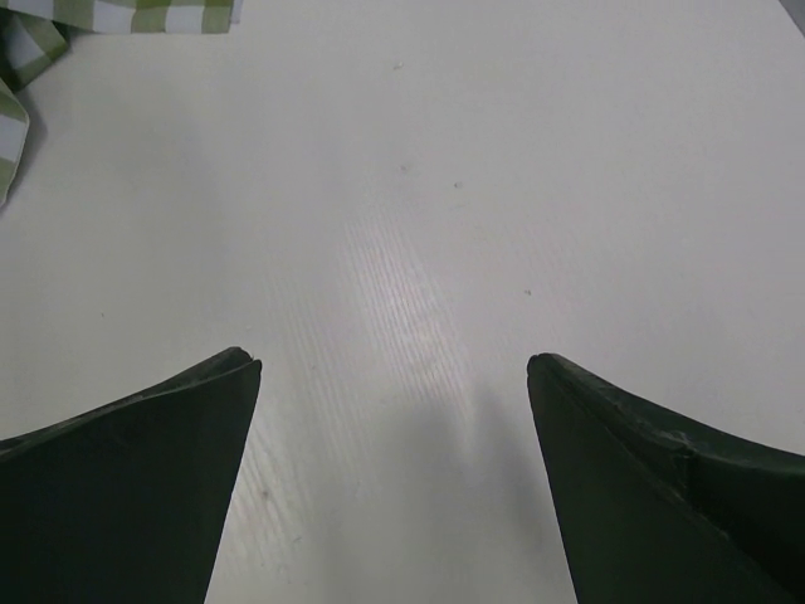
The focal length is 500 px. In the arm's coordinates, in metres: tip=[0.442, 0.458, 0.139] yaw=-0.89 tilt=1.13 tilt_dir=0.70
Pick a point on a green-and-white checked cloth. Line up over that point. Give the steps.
Green-and-white checked cloth: pixel (32, 38)
Going straight down, the gripper lands at: (401, 393)
Error right in the image ≈ -0.230 m
Error up in the image ≈ 0.216 m
Image right, in the arm's axes = (cos(yaw), sin(yaw)) = (cos(-0.89), sin(-0.89)) = (0.629, -0.777)
Image up, in the arm's axes = (-sin(yaw), cos(yaw)) = (0.777, 0.629)
Move = error right × image right + error up × image up = -0.230 × (0.629, -0.777) + 0.216 × (0.777, 0.629) = (0.023, 0.315) m
Goal = tip + move = (0.442, 0.458) + (0.023, 0.315) = (0.465, 0.773) m
Length of the move = √(0.023² + 0.315²) = 0.316 m
Lined up to begin with (within 0.02 m)? 0.316 ≥ 0.02, so no
